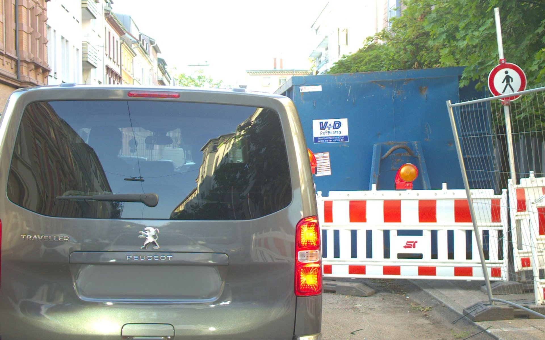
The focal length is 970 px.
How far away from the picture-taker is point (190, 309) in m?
4.78

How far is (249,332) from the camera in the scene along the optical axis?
15.9ft

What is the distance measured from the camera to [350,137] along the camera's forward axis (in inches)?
484

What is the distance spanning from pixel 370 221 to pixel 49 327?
662 cm

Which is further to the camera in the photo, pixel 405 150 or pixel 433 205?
pixel 405 150

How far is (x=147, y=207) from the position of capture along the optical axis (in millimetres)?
4768

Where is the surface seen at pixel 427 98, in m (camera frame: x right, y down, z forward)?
(2.00, -0.86, 12.40)

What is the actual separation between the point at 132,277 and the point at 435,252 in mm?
8092

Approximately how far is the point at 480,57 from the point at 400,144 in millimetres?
1775

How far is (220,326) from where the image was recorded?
4.84 metres

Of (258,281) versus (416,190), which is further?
(416,190)

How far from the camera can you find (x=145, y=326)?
477 cm

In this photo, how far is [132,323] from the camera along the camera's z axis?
4768 mm

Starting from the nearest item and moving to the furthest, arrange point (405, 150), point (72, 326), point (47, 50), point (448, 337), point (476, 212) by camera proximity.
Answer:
point (72, 326), point (448, 337), point (476, 212), point (405, 150), point (47, 50)

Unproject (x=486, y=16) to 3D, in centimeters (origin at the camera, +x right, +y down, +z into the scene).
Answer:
(255, -176, 1147)

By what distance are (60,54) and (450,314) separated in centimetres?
3360

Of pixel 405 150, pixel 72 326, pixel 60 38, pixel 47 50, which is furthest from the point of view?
pixel 60 38

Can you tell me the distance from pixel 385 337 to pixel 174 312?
13.0ft

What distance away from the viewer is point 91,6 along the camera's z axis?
50.4 m

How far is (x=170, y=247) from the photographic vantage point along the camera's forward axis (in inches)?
188

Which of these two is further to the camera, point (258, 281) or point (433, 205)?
point (433, 205)

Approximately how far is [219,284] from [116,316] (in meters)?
0.53

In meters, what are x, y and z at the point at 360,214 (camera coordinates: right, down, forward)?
(1.01, 0.54, 10.97)
